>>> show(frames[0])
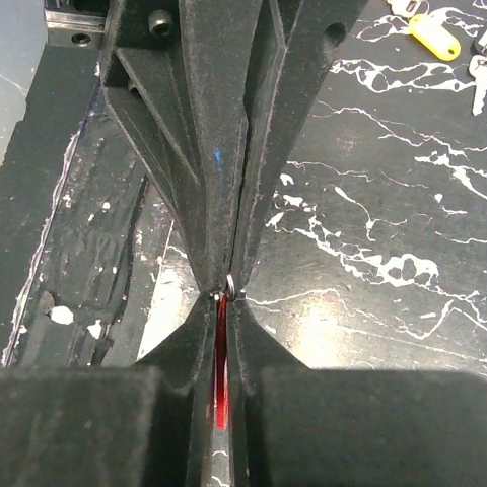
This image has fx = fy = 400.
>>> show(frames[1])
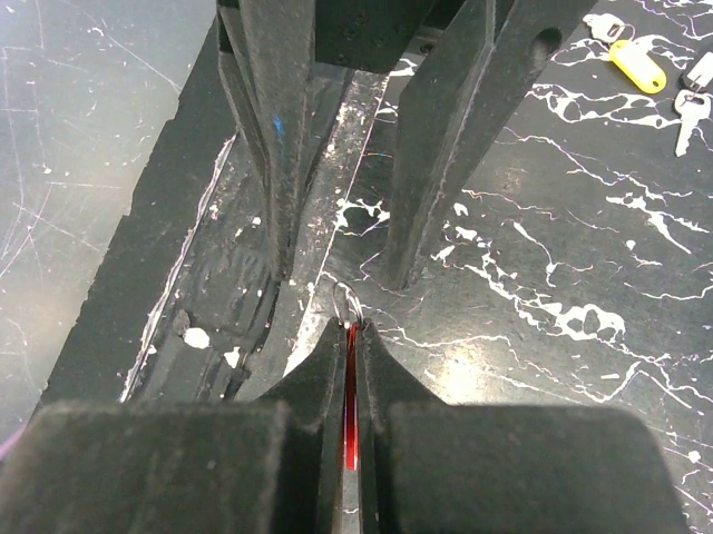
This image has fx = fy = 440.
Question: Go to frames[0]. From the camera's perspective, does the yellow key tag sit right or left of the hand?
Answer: Right.

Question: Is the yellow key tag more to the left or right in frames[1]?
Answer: Right.

